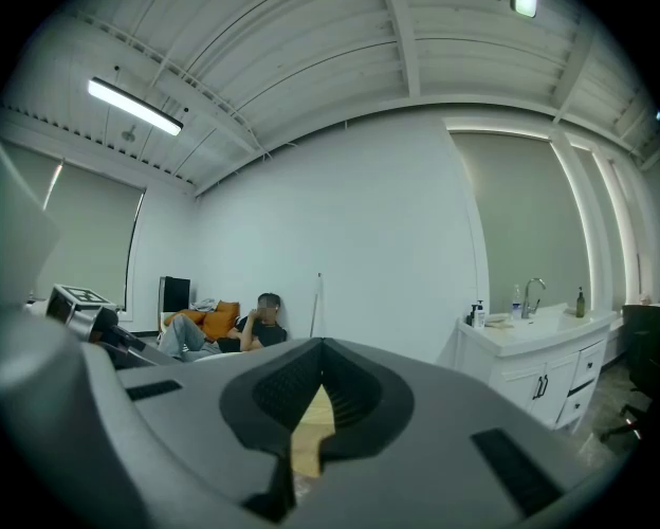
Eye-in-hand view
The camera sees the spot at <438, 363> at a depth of 0.83 m.
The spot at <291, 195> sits 1.48 m from the camera.
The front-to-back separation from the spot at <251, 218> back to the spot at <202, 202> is 0.72 m.
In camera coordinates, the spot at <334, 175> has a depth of 1.31 m.
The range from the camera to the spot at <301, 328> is 1.25 m.
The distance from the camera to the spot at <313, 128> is 1.36 m.
